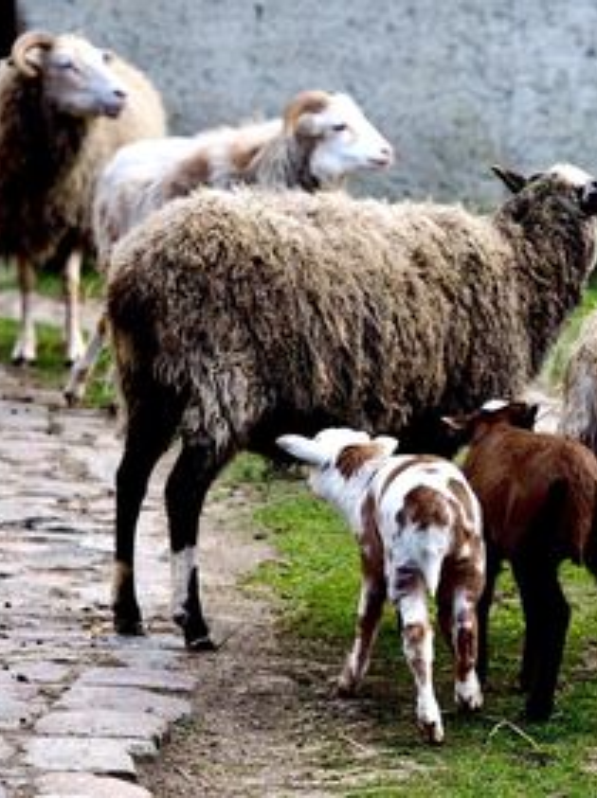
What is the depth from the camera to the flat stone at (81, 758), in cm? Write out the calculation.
Edges: (26, 751), (133, 757)
Actual size across the line of sight ≈ 26.7 cm
Size in pixels = √((133 − 26)² + (757 − 751)²) = 107 px
Focal length ≈ 4640 px
Depth = focal length × actual size / size in pixels = 4640 × 26.7 / 107 = 1157.8 cm
